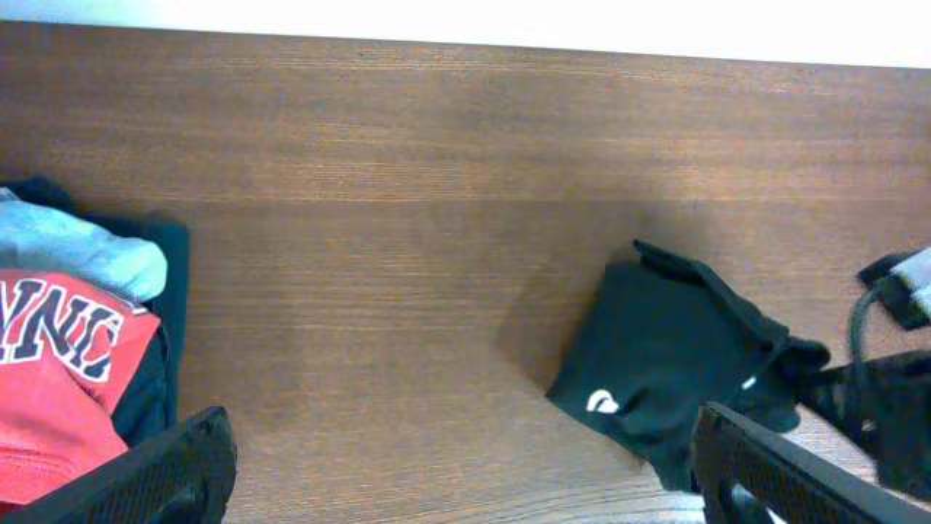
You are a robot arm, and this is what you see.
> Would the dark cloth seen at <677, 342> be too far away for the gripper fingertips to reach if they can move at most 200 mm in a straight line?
yes
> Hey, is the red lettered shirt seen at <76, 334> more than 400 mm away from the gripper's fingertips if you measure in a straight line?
no
